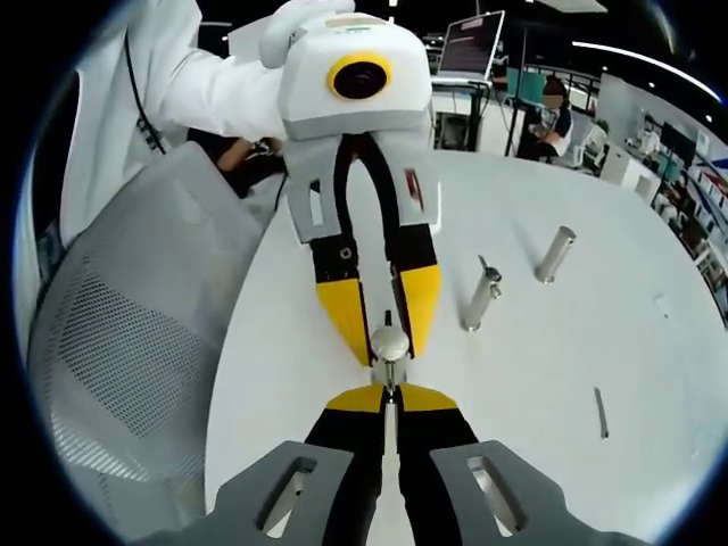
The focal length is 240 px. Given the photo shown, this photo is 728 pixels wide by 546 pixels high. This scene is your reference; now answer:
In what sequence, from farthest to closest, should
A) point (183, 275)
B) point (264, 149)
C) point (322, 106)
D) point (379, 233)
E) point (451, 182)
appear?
1. point (264, 149)
2. point (451, 182)
3. point (379, 233)
4. point (183, 275)
5. point (322, 106)

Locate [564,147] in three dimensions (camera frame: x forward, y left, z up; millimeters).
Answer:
(1507, -1750, 1230)

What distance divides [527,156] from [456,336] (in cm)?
233.2

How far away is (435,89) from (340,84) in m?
0.64

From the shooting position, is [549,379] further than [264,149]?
No

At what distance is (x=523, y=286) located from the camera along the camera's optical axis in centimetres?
21.8

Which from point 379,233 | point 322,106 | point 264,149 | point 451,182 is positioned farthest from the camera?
point 264,149

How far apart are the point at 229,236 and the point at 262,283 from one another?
0.09m

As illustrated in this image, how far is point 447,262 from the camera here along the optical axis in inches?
9.62

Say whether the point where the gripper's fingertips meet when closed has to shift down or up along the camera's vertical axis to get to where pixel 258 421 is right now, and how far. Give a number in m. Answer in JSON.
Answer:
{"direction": "down", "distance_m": 0.046}

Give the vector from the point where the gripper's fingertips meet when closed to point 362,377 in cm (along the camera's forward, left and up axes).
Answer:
(4.2, 1.6, -1.2)

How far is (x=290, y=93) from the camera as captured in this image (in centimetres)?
8.0

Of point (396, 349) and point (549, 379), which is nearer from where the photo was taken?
point (396, 349)

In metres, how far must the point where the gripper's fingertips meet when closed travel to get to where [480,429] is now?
0.08

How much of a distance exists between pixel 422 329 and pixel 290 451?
8.5cm

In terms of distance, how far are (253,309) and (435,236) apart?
214mm

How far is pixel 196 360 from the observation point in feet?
0.62

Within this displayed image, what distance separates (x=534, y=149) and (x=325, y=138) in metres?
2.38

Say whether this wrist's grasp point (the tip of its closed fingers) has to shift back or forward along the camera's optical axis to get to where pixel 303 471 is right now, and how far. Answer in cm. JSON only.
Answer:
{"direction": "back", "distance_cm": 7.7}

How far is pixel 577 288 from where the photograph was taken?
0.21m

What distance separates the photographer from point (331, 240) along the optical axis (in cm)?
11.4

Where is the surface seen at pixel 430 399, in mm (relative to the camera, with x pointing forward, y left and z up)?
(89, -21, -50)

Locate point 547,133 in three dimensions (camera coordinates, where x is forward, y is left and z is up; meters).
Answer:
(1.510, -1.552, 1.327)

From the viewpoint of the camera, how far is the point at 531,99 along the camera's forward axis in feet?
3.61

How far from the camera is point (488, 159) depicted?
454mm

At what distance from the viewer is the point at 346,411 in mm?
79

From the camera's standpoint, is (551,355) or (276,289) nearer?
(551,355)
